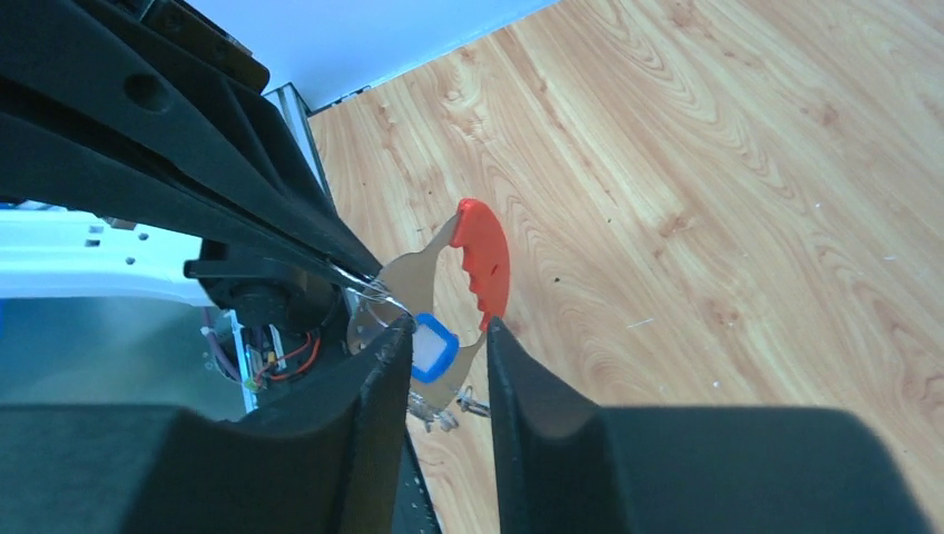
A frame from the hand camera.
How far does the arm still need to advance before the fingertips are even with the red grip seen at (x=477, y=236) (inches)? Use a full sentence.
The approach depth from the fingertips to the red grip seen at (x=477, y=236) is about 1.7 in.
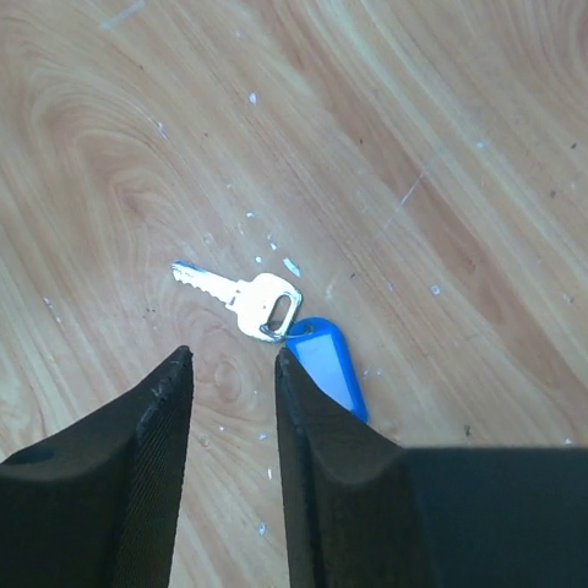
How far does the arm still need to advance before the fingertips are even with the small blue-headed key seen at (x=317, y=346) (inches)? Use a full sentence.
The approach depth from the fingertips to the small blue-headed key seen at (x=317, y=346) is about 1.1 in.
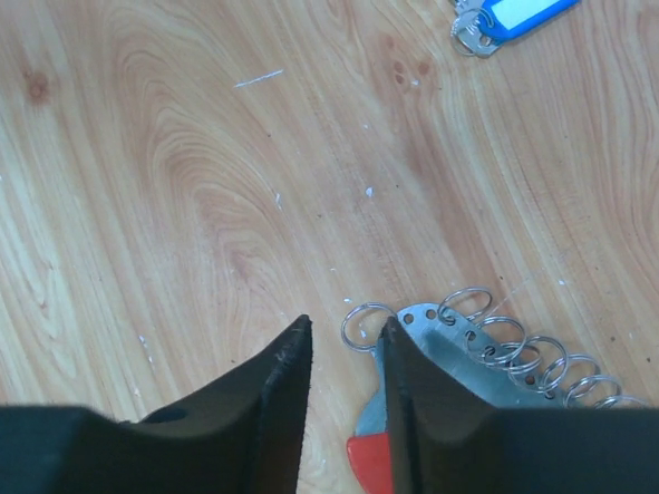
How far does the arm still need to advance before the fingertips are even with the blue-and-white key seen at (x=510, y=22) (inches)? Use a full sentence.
The approach depth from the fingertips to the blue-and-white key seen at (x=510, y=22) is about 4.9 in.
